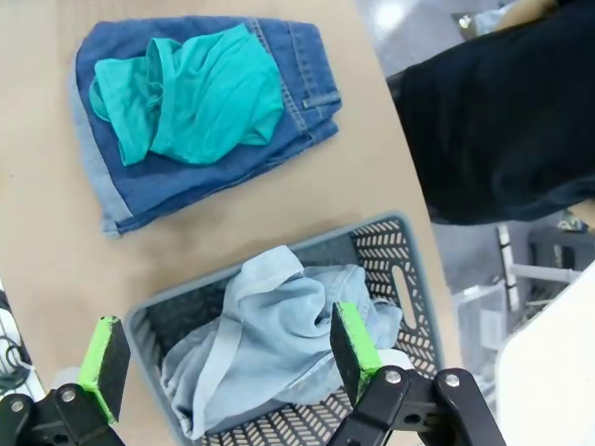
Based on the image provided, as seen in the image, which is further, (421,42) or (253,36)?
(421,42)

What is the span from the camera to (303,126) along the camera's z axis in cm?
44.1

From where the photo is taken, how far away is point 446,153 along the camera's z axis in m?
0.562

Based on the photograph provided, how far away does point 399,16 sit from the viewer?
56.04 inches

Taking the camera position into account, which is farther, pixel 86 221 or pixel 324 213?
pixel 324 213

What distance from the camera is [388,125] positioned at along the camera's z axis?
51.7cm

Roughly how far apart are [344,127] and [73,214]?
0.378m

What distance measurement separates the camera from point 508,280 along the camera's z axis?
1535mm

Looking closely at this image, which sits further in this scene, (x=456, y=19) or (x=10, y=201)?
(x=456, y=19)

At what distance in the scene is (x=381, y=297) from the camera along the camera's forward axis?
0.460 m

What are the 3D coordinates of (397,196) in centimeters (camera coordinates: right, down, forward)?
(14.6, -3.9, 51.8)

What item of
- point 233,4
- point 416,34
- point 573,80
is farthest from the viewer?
point 416,34

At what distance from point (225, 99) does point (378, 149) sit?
238mm

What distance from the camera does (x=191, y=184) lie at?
0.383 metres

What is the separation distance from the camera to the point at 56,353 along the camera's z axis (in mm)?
370

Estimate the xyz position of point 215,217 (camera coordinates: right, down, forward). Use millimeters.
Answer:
(-100, -6, 440)

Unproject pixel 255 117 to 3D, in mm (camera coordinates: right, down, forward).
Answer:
(-48, -119, 395)

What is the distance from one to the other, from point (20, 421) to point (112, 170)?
13.07 inches

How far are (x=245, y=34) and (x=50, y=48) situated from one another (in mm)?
277

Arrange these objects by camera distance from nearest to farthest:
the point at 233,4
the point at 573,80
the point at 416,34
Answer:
1. the point at 573,80
2. the point at 233,4
3. the point at 416,34

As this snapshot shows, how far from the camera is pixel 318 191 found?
0.480m

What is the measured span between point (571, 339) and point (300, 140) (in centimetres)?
80.9

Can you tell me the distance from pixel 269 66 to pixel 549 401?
36.71 inches
